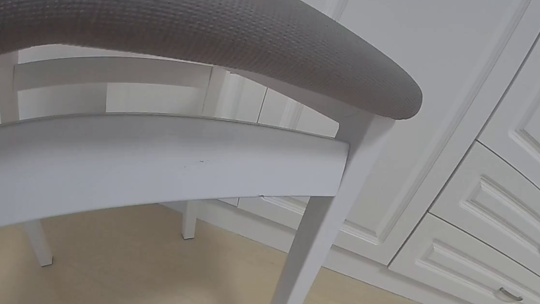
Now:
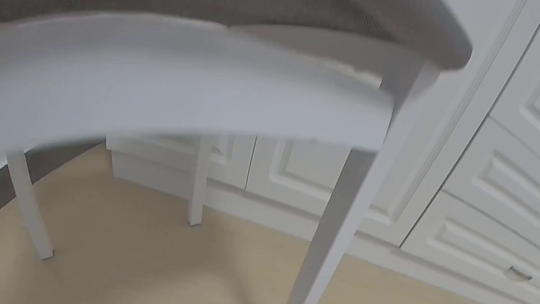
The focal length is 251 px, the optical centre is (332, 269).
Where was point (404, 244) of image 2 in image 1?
[392, 263]
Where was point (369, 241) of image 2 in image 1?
[358, 260]
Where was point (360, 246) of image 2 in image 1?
[349, 264]
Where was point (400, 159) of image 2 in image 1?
[387, 181]
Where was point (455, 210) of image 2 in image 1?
[443, 232]
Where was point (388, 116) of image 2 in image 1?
[343, 163]
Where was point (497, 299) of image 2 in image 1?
out of view
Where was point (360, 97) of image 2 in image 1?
[309, 151]
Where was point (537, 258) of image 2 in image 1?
[527, 280]
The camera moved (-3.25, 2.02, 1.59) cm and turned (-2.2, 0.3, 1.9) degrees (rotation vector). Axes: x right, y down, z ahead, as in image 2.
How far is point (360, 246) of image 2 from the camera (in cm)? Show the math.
Same point in image 1: (349, 264)
Lens distortion: small
Without the rotation = (349, 264) rotated by (2.2, -0.3, -1.9) degrees = (347, 254)
Shift in x = 347 - 360 = -13 px
Pixels from centre = 347 - 332 = 15 px
Depth = (focal length × move right - pixels from centre × move ahead) / shift = (251 × (-3.25) - 15 × 1.59) / (-13) = (-815.75 - 23.85) / (-13) = -839.6 / (-13) = 64.6 cm
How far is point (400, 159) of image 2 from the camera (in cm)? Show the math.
Same point in image 1: (387, 181)
Lens distortion: too large to triangulate
Depth ≈ 47.6 cm
